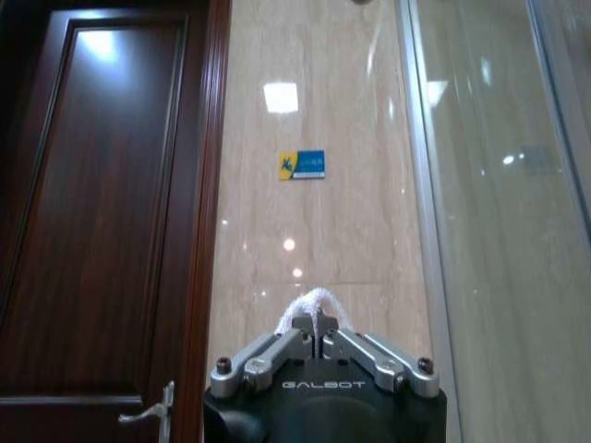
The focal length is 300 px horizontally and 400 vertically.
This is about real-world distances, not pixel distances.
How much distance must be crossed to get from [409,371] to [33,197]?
118.4 cm

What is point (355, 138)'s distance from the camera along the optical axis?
0.811 metres

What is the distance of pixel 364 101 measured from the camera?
84.0 cm

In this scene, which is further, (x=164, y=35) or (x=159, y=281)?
(x=164, y=35)

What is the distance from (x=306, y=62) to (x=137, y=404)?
0.831 metres

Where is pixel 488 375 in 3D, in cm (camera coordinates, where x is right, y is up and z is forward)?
(37.5, -22.2, 60.1)

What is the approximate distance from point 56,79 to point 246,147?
767 millimetres

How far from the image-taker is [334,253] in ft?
2.413

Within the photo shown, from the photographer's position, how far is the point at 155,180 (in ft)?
3.010

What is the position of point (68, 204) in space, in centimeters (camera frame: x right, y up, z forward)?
(-71.3, 5.2, 91.1)

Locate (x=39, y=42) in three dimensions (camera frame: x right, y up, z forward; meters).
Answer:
(-0.949, 0.500, 1.078)

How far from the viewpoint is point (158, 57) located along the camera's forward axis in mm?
1037

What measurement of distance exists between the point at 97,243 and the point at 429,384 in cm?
99.1

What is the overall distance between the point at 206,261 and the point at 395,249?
458 millimetres

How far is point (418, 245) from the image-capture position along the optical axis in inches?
28.79

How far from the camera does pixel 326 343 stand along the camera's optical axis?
0.178m

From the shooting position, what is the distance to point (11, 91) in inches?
40.47

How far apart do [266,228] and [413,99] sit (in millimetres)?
476

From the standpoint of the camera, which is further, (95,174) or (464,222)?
(95,174)

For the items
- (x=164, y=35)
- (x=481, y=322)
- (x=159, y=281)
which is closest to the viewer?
(x=481, y=322)

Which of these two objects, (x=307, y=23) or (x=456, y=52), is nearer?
(x=456, y=52)

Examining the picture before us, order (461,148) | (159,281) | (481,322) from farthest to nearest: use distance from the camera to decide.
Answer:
(159,281) → (461,148) → (481,322)

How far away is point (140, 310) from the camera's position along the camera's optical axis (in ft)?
2.678
